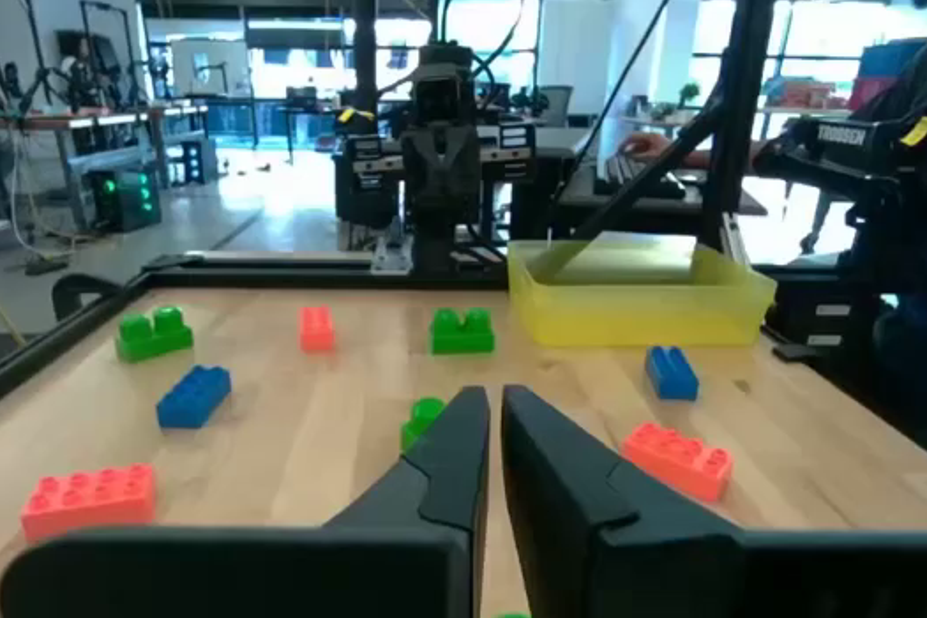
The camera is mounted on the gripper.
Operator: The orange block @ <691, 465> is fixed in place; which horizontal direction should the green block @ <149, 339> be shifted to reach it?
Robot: Right
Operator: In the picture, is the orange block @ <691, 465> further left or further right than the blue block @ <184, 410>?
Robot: Right
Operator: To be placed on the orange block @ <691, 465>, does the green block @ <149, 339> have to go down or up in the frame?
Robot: Down
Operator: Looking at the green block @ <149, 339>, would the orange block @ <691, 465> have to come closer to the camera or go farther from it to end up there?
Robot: Farther
